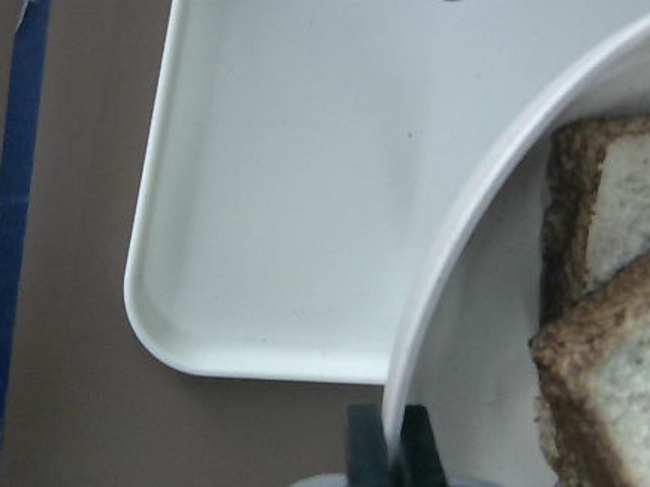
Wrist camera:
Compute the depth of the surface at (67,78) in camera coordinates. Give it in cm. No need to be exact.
23 cm
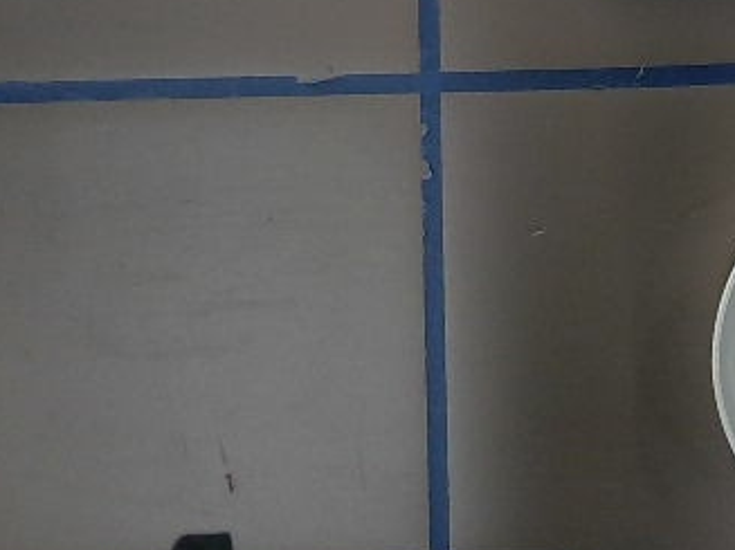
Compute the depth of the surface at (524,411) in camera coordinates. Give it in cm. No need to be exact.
51 cm
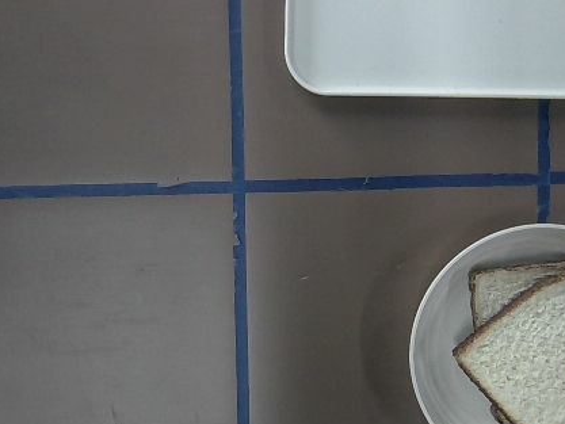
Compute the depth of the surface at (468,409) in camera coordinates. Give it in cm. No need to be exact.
49 cm
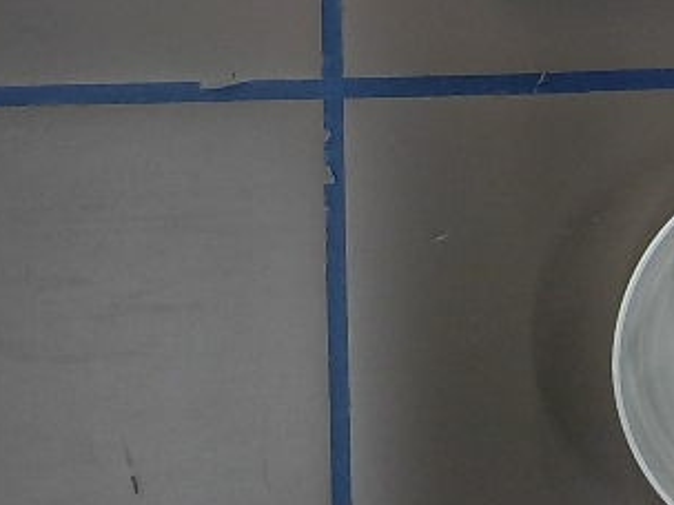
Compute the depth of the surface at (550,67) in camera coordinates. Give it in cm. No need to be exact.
49 cm
